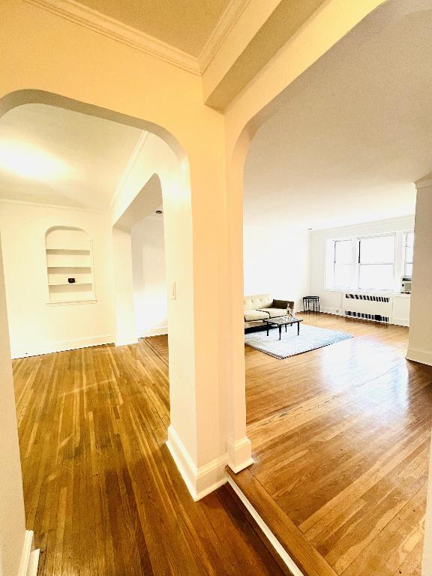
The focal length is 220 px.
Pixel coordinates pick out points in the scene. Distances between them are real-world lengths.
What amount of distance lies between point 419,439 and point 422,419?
1.07 ft

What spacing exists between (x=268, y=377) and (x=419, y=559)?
1.89 m

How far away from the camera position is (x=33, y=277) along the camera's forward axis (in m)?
3.92

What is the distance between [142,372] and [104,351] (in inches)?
54.0

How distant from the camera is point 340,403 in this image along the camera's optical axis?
89.7 inches

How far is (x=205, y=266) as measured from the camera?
1.38m

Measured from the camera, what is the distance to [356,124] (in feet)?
6.20

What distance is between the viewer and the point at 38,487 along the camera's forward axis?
1522mm

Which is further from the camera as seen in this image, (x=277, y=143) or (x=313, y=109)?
(x=277, y=143)

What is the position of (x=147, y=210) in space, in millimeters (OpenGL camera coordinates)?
(-923, 1044, -3025)

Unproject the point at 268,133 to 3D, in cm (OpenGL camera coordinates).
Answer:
(47, 138, -201)

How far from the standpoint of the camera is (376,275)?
607cm

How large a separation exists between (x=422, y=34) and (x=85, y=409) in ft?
12.4

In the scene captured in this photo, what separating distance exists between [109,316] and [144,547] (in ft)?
13.2

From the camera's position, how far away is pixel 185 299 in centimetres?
146

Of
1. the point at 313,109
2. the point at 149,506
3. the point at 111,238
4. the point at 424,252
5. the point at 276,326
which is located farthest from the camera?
the point at 276,326

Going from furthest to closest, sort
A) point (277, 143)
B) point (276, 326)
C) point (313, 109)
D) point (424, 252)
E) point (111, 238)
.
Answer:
point (276, 326) → point (111, 238) → point (424, 252) → point (277, 143) → point (313, 109)

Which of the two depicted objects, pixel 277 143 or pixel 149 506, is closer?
pixel 149 506

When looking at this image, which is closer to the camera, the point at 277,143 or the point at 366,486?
the point at 366,486

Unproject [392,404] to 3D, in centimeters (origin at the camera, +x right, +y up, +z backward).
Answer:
(177, -117, -225)

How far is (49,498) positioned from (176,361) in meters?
1.13

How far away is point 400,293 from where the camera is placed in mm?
5523

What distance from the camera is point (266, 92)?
1088 mm
